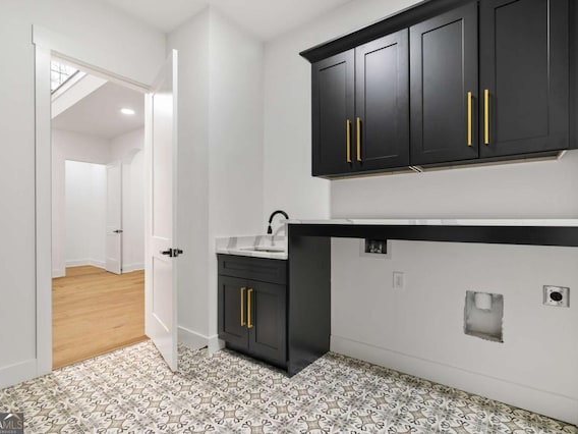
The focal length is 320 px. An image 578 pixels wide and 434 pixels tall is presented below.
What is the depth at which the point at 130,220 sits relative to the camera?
641 cm

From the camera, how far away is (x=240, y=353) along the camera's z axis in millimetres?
2623

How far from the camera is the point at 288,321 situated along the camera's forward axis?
2221 mm

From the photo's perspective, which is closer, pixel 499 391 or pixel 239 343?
pixel 499 391

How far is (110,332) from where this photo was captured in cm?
307

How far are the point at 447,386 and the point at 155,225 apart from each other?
246cm

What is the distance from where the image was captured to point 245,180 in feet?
9.91

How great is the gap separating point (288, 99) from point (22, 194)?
7.20ft

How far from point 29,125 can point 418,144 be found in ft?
8.44

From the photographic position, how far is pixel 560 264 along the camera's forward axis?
69.5 inches

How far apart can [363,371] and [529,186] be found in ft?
5.25

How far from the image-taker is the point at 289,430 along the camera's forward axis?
1.66 metres

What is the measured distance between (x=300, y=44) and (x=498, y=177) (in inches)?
79.4

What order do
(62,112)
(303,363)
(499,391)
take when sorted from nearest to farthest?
1. (499,391)
2. (303,363)
3. (62,112)

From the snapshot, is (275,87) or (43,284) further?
(275,87)

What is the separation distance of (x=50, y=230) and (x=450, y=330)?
2.84 metres

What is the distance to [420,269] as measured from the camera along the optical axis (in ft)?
7.30

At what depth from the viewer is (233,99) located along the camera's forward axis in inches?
114

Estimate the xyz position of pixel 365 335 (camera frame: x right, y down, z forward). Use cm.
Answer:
(59, 91, 248)

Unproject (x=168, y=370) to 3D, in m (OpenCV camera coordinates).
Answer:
(-0.88, 1.12, 2.33)

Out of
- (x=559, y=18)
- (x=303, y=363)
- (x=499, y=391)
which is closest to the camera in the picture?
(x=559, y=18)

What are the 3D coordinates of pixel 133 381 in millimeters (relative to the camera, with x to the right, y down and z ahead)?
(-1051, 1112, 2160)

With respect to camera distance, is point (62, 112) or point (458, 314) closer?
point (458, 314)
